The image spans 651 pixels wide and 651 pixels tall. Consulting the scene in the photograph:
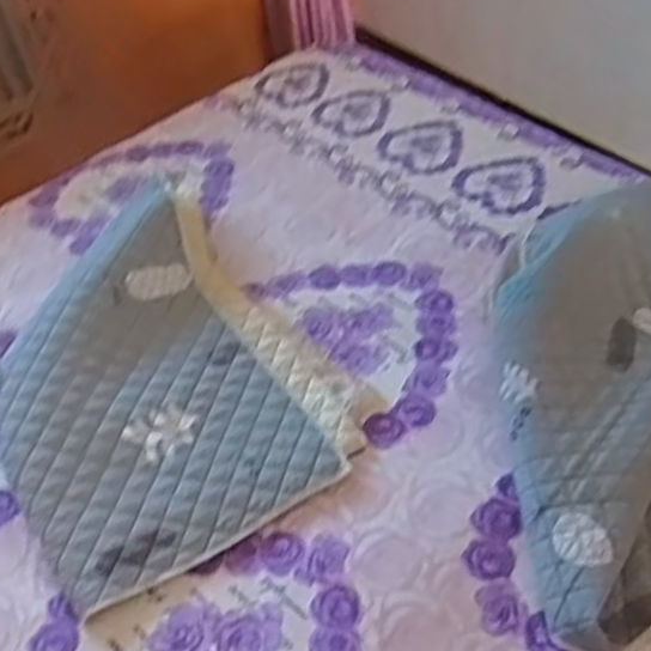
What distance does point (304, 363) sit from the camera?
1.50 metres

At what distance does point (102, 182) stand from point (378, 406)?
3.254 feet

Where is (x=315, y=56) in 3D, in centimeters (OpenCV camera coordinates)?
(-2.7, -70.6, 241.5)

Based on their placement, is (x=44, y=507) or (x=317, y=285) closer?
(x=44, y=507)

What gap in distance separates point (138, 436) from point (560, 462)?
64.8 cm

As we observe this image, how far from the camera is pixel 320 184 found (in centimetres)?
196.1

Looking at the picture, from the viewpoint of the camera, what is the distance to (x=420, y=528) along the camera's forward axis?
123.5cm

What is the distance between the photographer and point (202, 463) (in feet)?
4.38

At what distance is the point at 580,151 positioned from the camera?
196.7 centimetres

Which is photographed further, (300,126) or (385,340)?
(300,126)

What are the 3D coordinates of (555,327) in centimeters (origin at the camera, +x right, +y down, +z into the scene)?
(37.6, 0.5, 143.8)

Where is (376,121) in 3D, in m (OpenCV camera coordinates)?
(0.120, -0.478, 2.138)

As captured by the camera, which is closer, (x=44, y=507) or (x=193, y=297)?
(x=44, y=507)

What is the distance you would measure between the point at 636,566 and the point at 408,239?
2.710 ft

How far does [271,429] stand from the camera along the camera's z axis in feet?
4.49

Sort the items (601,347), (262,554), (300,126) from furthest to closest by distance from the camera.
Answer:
(300,126), (601,347), (262,554)

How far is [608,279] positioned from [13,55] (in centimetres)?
191.1

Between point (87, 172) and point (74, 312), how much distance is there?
69.3 cm

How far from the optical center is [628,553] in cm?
115.0

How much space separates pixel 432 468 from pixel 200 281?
2.009ft

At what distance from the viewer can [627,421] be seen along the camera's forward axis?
125.4 centimetres

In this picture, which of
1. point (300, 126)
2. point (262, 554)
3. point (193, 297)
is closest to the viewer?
point (262, 554)

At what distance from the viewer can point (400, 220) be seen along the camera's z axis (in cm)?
181.0
